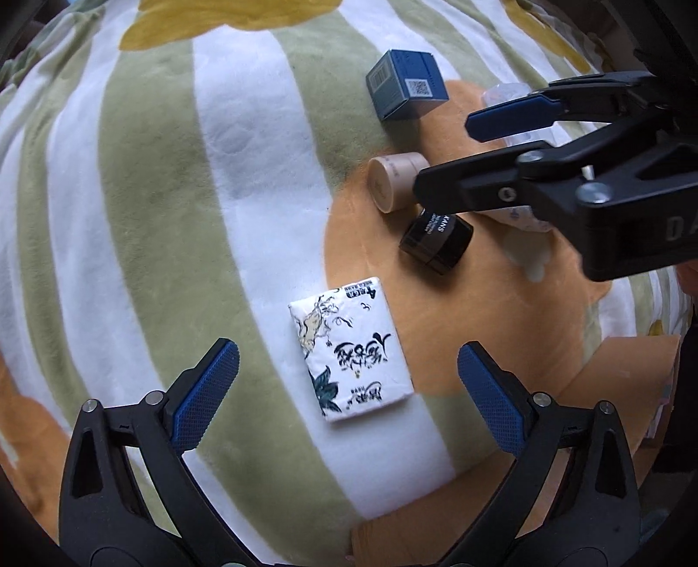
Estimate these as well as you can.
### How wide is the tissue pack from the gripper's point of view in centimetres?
4.6 centimetres

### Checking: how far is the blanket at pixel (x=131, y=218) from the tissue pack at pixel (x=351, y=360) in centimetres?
14.6 centimetres

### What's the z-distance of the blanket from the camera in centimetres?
11.6 centimetres

